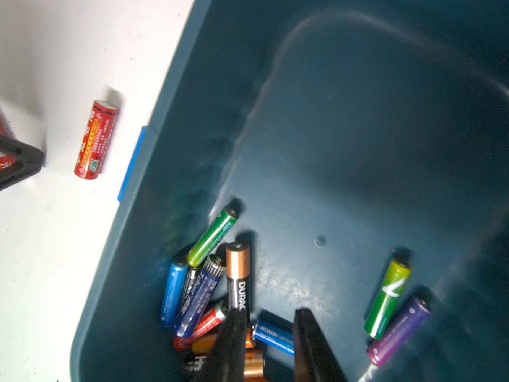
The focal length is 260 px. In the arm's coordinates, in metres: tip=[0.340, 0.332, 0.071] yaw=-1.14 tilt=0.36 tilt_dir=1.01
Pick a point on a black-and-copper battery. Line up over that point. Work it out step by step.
Black-and-copper battery: at (238, 277)
Spot straight below the gripper: (284, 250)
Offset right in the picture ≈ -0.025 m
Offset up in the picture ≈ -0.013 m
Picture right, in the arm's axes = (cos(yaw), sin(yaw)) = (cos(-1.14), sin(-1.14)) = (0.418, -0.909)
Picture up, in the arm's axes = (-sin(yaw), cos(yaw)) = (0.909, 0.418)
Move = offset right × picture right + offset up × picture up = -0.025 × (0.418, -0.909) + (-0.013) × (0.909, 0.418) = (-0.022, 0.017) m
Goal = tip + move = (0.340, 0.332) + (-0.022, 0.017) = (0.318, 0.349) m
Length of the move = √((-0.022)² + 0.017²) = 0.028 m
Lined up before the move (within 0.02 m)? 0.028 ≥ 0.02, so no
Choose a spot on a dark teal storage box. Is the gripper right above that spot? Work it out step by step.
Dark teal storage box: at (196, 66)
Spot straight below the gripper: (284, 250)
Offset right in the picture ≈ -0.027 m
Offset up in the picture ≈ 0.086 m
Picture right, in the arm's axes = (cos(yaw), sin(yaw)) = (cos(-1.14), sin(-1.14)) = (0.418, -0.909)
Picture up, in the arm's axes = (-sin(yaw), cos(yaw)) = (0.909, 0.418)
Move = offset right × picture right + offset up × picture up = -0.027 × (0.418, -0.909) + 0.086 × (0.909, 0.418) = (0.067, 0.060) m
Goal = tip + move = (0.340, 0.332) + (0.067, 0.060) = (0.407, 0.392) m
Length of the move = √(0.067² + 0.060²) = 0.090 m
Lined up (within 0.02 m)? 0.090 ≥ 0.02, so no
